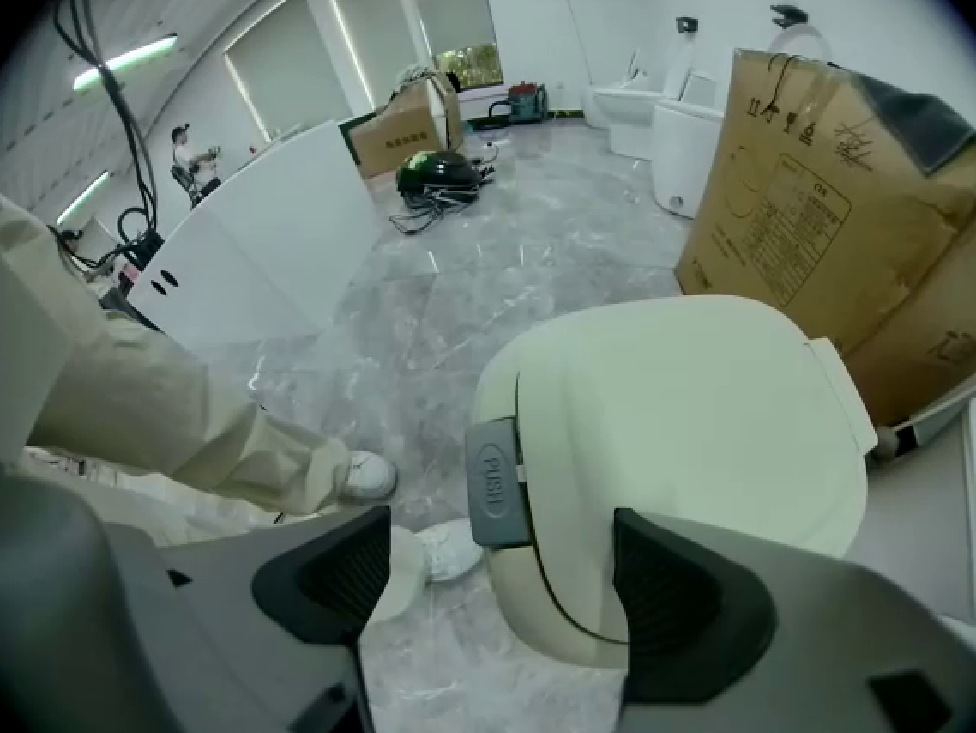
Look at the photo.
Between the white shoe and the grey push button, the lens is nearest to the grey push button.
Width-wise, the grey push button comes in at 0.028 m.
